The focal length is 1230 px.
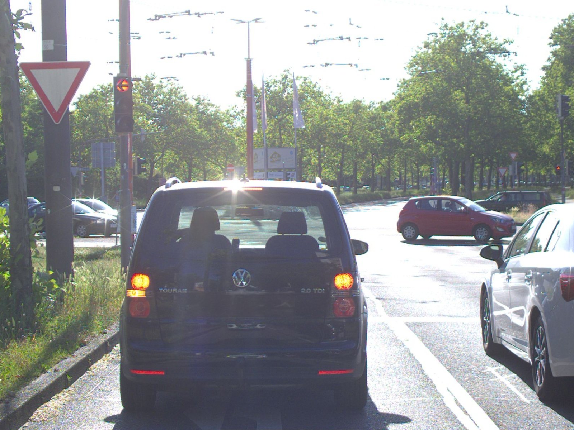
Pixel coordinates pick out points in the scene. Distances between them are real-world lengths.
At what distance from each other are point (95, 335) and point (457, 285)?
1018cm

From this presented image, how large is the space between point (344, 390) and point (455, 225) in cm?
3258

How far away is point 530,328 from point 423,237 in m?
32.6

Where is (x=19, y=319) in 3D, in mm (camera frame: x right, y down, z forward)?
(-2587, 1005, 11876)

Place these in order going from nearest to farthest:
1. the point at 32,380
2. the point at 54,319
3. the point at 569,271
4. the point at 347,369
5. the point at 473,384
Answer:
the point at 347,369
the point at 569,271
the point at 32,380
the point at 473,384
the point at 54,319

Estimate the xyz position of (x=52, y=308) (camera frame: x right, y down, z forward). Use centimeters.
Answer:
(-232, 92, 1215)

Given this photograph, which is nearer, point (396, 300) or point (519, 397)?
point (519, 397)

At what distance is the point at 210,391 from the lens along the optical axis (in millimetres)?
8175

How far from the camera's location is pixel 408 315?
15573 mm

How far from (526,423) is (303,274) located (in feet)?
5.92

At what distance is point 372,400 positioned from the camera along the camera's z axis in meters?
8.38

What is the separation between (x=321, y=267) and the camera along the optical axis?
8.03m

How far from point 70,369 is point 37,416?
70.9 inches

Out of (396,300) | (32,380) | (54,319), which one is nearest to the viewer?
(32,380)

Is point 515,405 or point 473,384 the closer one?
point 515,405

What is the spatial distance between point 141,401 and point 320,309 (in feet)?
4.37

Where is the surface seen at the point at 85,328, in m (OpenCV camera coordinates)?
(-2.04, 1.14, 12.43)

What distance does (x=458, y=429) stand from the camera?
26.4 ft

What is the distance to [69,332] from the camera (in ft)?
39.6

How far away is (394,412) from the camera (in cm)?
872

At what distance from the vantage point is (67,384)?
931cm

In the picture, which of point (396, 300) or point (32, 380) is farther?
point (396, 300)

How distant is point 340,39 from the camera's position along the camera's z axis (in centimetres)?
3019
